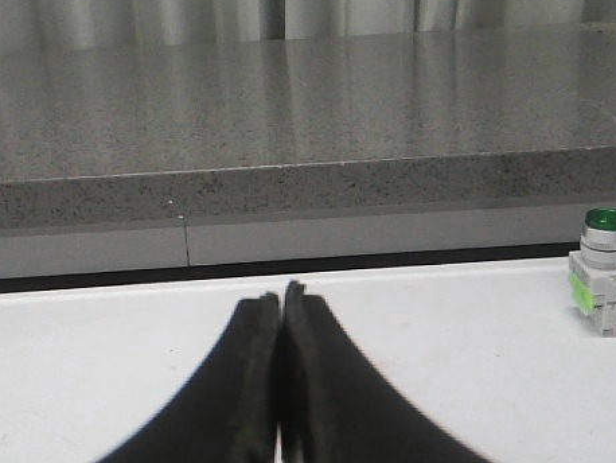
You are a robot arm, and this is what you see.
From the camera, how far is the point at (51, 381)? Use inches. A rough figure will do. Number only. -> 17
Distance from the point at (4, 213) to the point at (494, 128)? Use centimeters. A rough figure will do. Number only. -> 41
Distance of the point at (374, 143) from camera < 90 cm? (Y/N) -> Y
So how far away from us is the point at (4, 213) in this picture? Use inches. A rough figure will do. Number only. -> 20
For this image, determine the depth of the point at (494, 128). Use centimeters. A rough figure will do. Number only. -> 58
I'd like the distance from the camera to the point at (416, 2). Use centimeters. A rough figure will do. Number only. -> 112
